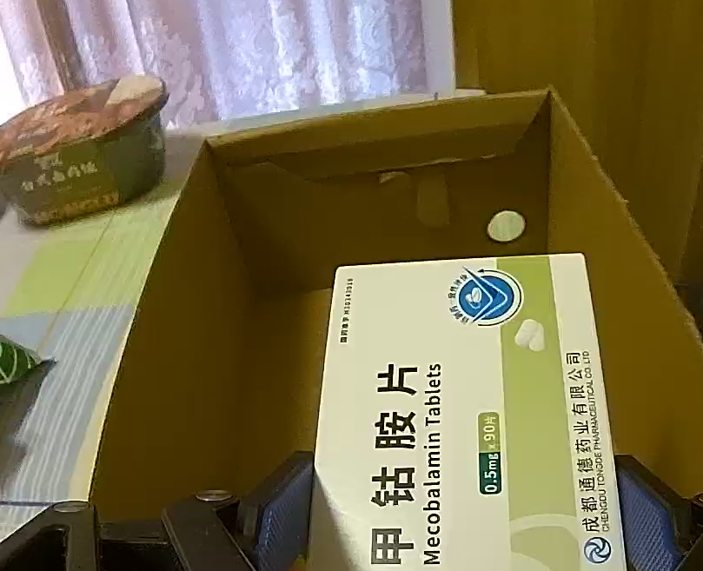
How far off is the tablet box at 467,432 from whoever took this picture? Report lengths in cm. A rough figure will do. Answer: roughly 13 centimeters
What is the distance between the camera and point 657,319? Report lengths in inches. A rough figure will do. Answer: roughly 9 inches
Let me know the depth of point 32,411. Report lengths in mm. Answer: roughly 415 millimeters
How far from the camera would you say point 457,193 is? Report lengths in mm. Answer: roughly 398 millimeters
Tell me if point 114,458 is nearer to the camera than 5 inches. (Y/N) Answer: N
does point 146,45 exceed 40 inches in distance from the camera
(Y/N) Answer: Y
